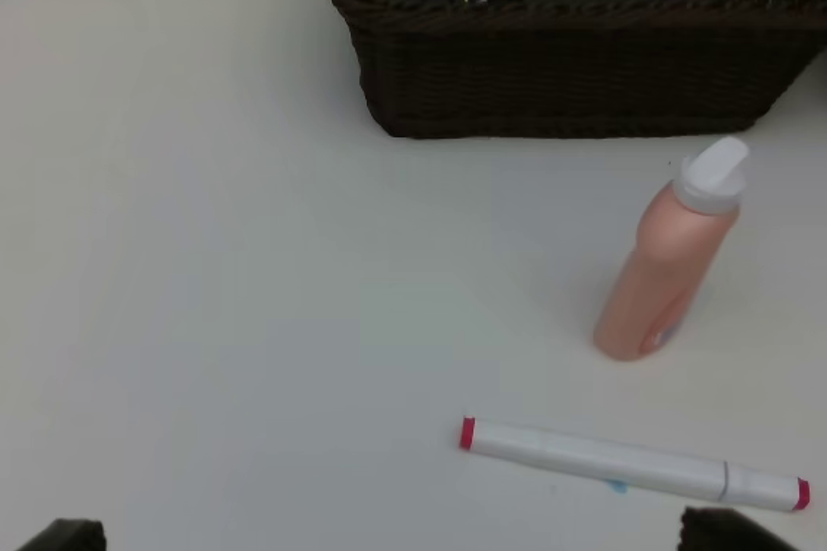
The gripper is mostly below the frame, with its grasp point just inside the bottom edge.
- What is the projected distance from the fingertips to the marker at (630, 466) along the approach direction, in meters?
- 0.247 meters
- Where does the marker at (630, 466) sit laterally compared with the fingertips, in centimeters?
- 11.8 centimeters right
